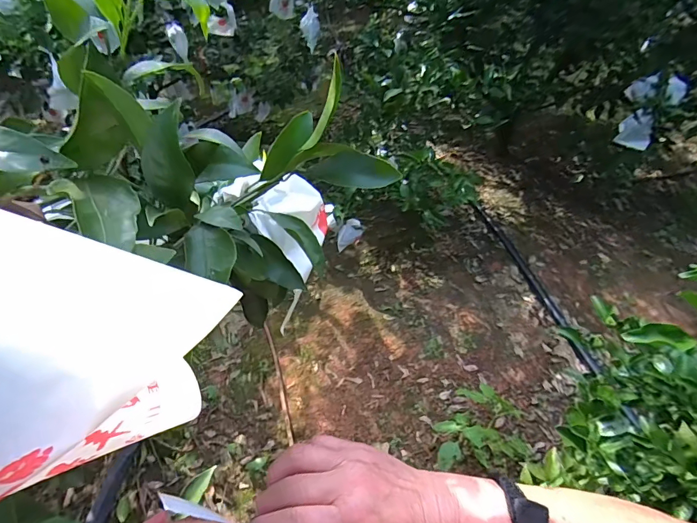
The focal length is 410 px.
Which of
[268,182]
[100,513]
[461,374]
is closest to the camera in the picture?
[268,182]

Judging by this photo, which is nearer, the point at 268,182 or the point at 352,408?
the point at 268,182

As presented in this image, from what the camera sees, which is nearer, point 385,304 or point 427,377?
point 427,377

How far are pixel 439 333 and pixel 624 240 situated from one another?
3.611 ft

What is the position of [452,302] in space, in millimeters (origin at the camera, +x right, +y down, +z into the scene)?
(428, 170, 1700)

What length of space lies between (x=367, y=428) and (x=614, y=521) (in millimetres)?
1152

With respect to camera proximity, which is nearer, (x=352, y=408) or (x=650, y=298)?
(x=352, y=408)

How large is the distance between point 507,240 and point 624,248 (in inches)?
21.55

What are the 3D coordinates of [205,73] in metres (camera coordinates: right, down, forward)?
(-0.795, -1.046, 2.231)

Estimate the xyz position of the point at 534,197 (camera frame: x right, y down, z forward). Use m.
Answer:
(0.962, -0.332, 2.147)

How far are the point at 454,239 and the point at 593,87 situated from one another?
0.99 metres

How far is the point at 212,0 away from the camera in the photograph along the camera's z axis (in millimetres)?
2013

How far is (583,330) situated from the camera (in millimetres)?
1697

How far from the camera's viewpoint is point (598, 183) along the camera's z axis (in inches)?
79.66

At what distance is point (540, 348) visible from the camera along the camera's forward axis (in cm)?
157.9

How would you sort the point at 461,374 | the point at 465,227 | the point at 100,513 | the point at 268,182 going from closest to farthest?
the point at 268,182, the point at 100,513, the point at 461,374, the point at 465,227

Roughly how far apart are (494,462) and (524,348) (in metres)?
0.50

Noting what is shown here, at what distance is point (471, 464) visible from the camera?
1.28m

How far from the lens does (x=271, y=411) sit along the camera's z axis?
1.38 m

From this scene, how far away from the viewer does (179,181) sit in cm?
22.8

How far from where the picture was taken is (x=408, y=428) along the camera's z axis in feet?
4.51

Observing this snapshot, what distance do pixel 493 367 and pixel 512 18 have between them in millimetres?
1600

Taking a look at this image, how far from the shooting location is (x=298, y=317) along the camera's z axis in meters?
1.68
